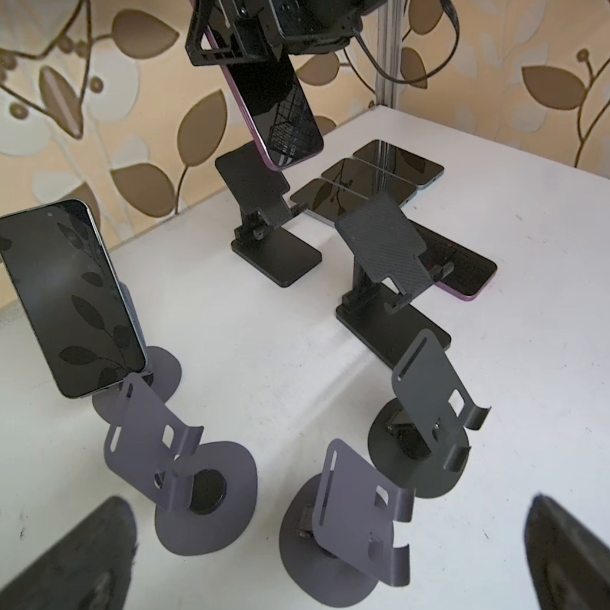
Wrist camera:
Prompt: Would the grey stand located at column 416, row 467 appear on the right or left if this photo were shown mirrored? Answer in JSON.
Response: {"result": "left"}

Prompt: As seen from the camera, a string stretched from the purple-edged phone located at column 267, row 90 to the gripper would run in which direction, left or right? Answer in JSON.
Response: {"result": "right"}

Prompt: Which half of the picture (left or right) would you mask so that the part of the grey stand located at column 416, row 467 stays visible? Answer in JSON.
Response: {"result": "left"}

